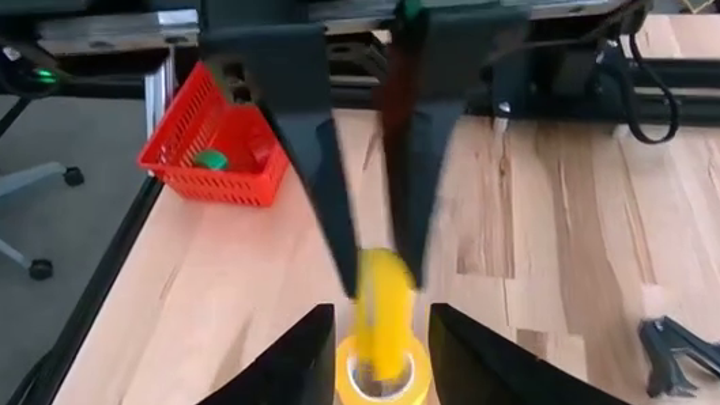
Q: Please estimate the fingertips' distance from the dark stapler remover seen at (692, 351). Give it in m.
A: about 0.270 meters
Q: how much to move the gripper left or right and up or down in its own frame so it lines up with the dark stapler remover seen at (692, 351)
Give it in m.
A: 0.207 meters right, then 0.104 meters down
